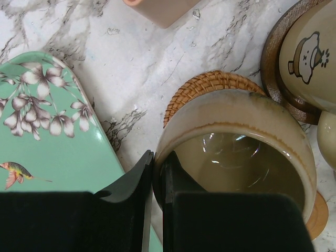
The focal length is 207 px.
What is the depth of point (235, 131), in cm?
9.8
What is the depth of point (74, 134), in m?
0.23
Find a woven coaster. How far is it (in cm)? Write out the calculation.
Location: (210, 84)
Endpoints: (168, 105), (249, 79)
Size in the image = √((249 - 168)² + (105 - 79)²) = 85 px
Real size ≈ 7.8 cm
Distance = focal length × real size / size in the image = 207 × 7.8 / 85 = 19.0 cm
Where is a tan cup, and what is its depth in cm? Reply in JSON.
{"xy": [237, 153], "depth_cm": 17.2}
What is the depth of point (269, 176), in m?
0.15
